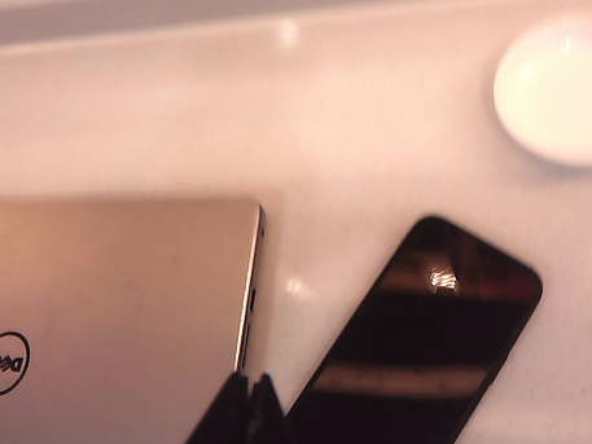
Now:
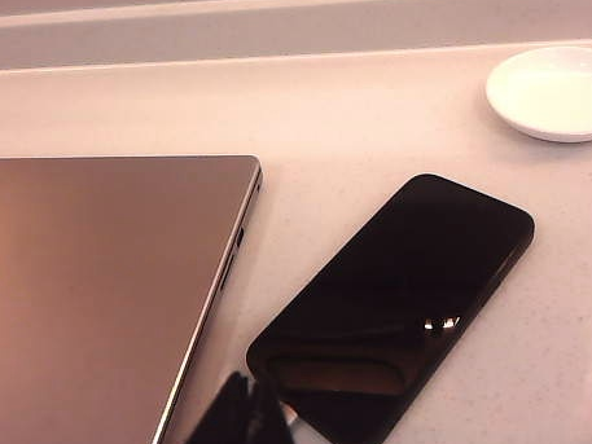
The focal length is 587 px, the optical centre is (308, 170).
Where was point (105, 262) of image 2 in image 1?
[130, 342]
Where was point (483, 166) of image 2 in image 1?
[492, 191]
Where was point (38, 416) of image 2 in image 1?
out of view
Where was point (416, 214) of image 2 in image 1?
[423, 270]
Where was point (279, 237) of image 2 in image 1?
[290, 289]
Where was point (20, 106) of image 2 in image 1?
[0, 107]
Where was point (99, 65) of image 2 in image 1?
[69, 41]
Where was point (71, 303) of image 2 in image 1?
[109, 392]
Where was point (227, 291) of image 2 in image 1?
[248, 357]
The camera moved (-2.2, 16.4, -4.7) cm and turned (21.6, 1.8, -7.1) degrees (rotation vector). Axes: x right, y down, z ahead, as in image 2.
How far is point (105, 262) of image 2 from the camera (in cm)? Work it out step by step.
In image 1: (130, 342)
Lens distortion: small
With the camera's turn undone = (130, 342) rotated by (-21.6, -1.8, 7.1) degrees = (30, 598)
Disparity in y = 598 - 262 = 336 px
Pixels from centre = 598 - 170 = 428 px
Depth = (focal length · move down - pixels from centre · move ahead) / disparity = (587 · 16.4 - 428 · (-4.7)) / 336 = (9626.8 - (-2011.6)) / 336 = 11638.4 / 336 = 34.6 cm
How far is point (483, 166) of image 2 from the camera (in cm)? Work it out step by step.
In image 1: (492, 191)
Lens distortion: small
With the camera's turn undone = (492, 191) rotated by (-21.6, -1.8, 7.1) degrees = (470, 450)
Disparity in y = 450 - 166 = 284 px
Pixels from centre = 450 - 170 = 280 px
Depth = (focal length · move down - pixels from centre · move ahead) / disparity = (587 · 16.4 - 280 · (-4.7)) / 284 = (9626.8 - (-1316)) / 284 = 10942.8 / 284 = 38.5 cm
